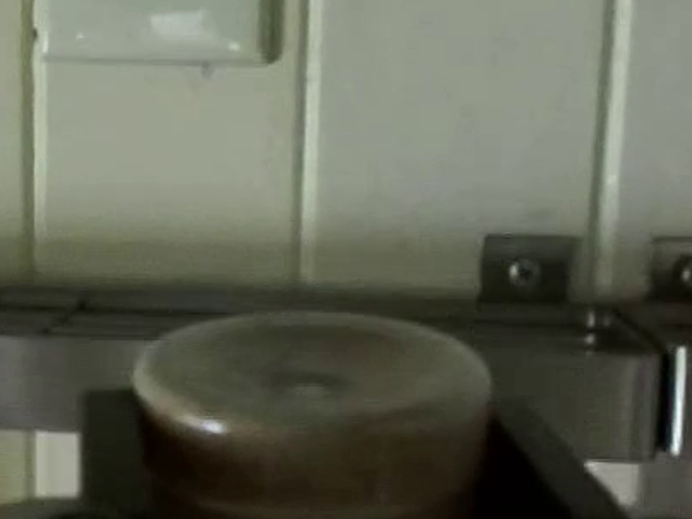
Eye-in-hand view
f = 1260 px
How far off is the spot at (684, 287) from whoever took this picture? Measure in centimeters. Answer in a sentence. From the viewpoint of this photo, the spot at (684, 287) is 38.7 centimeters away.
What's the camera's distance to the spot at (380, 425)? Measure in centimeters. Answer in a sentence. The distance between the lens and the spot at (380, 425) is 14.9 centimeters.
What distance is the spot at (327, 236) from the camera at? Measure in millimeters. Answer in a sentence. The spot at (327, 236) lies at roughly 383 millimeters from the camera.
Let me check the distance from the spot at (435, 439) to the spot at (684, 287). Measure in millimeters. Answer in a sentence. The spot at (684, 287) lies at a distance from the spot at (435, 439) of about 248 millimeters.
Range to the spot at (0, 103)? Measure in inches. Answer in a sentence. The spot at (0, 103) appears at a camera distance of 14.8 inches.
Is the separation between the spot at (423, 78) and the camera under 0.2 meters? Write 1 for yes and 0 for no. 0
